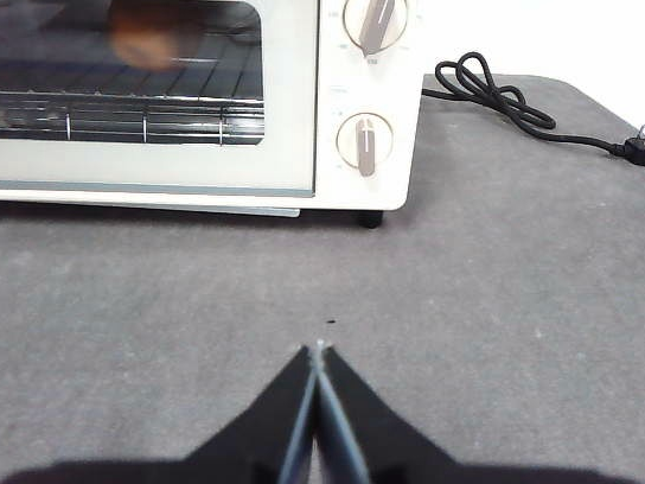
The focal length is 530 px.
Prompt: So how much further back is the surface at column 410, row 294 than the surface at column 31, row 342, then?
Options: 3.6 centimetres | 5.2 centimetres
Response: 5.2 centimetres

Prompt: does the surface at column 409, row 401 sit closer to the lens than the surface at column 23, row 215 does
Options: No | Yes
Response: Yes

Prompt: How far into the scene is the surface at column 503, row 284, counting from the camera?
Options: 35.7 centimetres | 17.0 centimetres
Response: 35.7 centimetres

Prompt: Please compare the surface at column 292, row 301 and the surface at column 353, row 218 and say which is nearer to the camera.
Options: the surface at column 292, row 301 | the surface at column 353, row 218
Response: the surface at column 292, row 301

Prompt: Can you estimate how far the surface at column 292, row 301 is from the surface at column 23, row 215?
Options: 4.7 centimetres | 22.3 centimetres | 13.3 centimetres | 7.9 centimetres
Response: 22.3 centimetres

